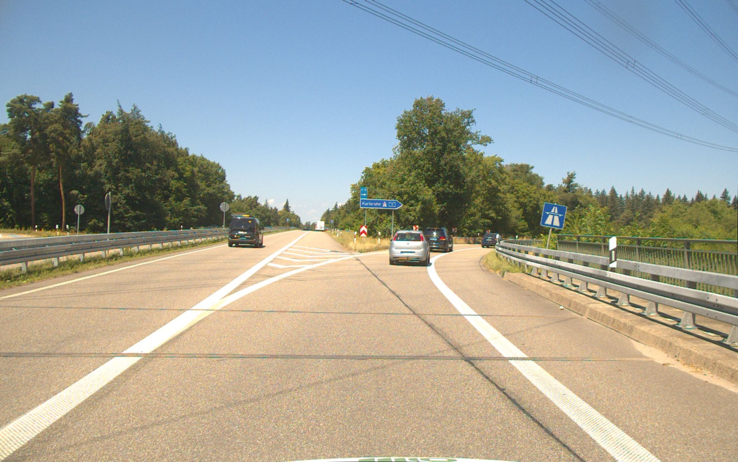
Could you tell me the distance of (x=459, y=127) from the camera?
2944 inches

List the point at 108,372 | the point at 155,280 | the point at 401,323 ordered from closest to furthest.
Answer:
1. the point at 108,372
2. the point at 401,323
3. the point at 155,280

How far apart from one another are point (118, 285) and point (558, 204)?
1553 cm

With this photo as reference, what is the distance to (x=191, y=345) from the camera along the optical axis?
786cm

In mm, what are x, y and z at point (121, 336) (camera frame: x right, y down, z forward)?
(-3420, 1397, 8371)

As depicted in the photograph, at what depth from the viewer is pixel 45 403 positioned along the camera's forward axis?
16.9 feet

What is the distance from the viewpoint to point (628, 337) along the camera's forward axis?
923 cm

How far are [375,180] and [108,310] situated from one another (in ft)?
220

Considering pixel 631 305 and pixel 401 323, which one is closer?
pixel 401 323

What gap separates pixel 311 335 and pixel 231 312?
2.58 metres

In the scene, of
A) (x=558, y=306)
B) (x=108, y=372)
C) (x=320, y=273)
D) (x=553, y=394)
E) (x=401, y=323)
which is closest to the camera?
(x=553, y=394)

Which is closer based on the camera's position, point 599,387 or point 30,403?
point 30,403

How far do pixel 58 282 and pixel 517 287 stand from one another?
11.9 meters

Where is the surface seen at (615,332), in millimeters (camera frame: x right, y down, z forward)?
(3742, 1556, 9674)

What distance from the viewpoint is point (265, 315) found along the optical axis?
35.0ft

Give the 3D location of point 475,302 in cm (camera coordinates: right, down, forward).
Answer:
(215, 154, 1335)

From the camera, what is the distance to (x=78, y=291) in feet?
44.4

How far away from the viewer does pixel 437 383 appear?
631 centimetres

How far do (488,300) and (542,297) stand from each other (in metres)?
1.72

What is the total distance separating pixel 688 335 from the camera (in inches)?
327

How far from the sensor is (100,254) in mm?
23318

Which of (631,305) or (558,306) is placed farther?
(558,306)

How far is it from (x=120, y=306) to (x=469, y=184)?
68.5m
